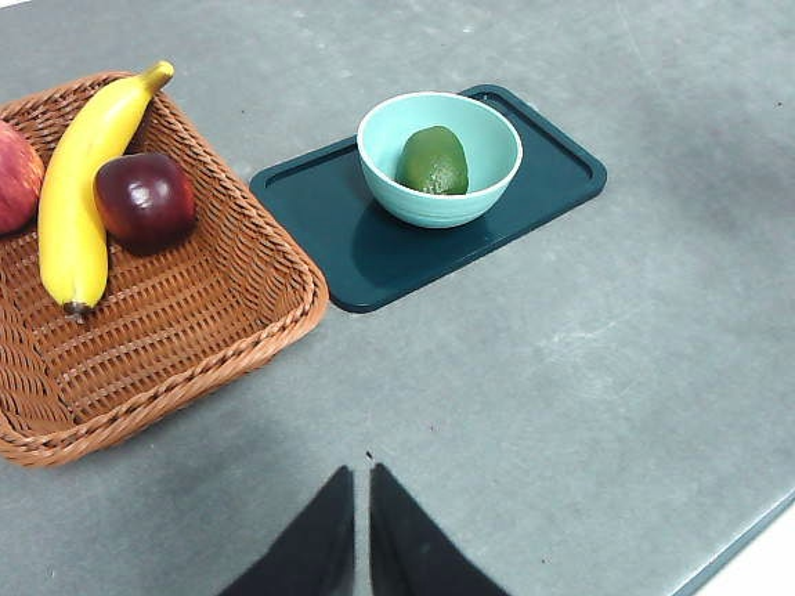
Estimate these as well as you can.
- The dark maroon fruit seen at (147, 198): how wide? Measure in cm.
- Around 6.3 cm.
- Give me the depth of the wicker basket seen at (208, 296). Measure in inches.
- Around 16.9 in.
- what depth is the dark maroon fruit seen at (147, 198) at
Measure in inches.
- Around 16.0 in.
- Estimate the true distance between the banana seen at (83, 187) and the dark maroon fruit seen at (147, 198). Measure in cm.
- Around 5.4 cm.
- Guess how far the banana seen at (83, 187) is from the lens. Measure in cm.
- Around 42.5 cm.
